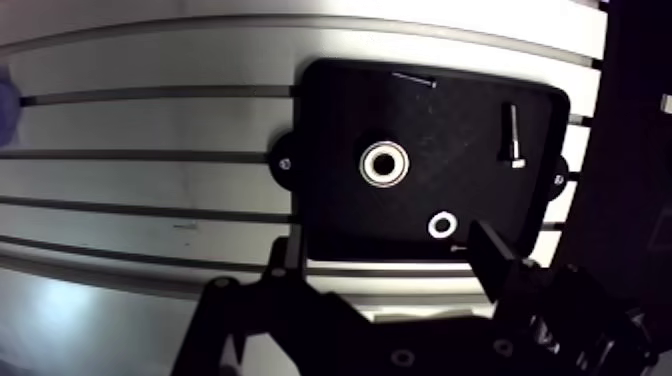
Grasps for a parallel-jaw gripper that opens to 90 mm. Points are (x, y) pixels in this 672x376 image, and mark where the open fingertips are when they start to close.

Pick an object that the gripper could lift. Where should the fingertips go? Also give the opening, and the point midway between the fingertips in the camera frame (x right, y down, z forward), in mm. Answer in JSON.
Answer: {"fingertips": [[492, 135], [525, 136]], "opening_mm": 30, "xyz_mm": [142, -42, 264]}

